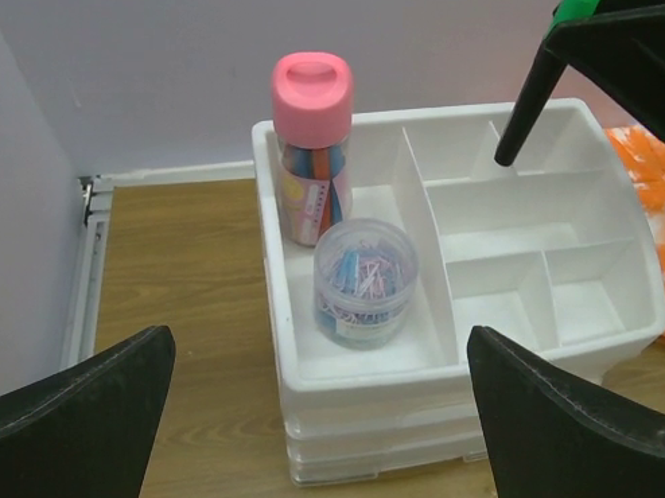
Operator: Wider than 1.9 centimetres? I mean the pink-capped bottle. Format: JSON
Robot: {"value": true}
